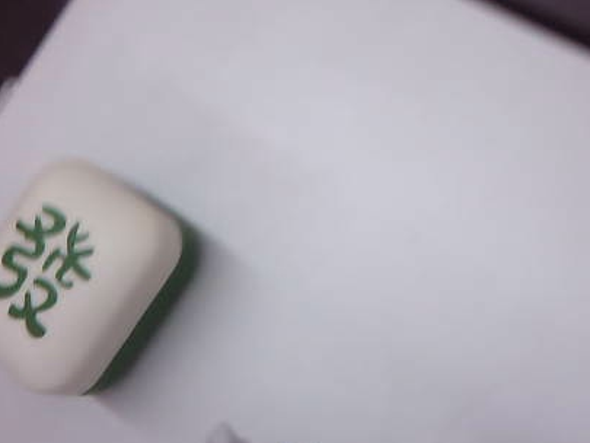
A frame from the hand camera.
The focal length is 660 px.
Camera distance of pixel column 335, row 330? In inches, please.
13.5
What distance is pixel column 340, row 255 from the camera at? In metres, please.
0.351
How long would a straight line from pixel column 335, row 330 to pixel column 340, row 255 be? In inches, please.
1.5
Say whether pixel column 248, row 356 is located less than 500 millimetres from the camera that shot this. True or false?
true
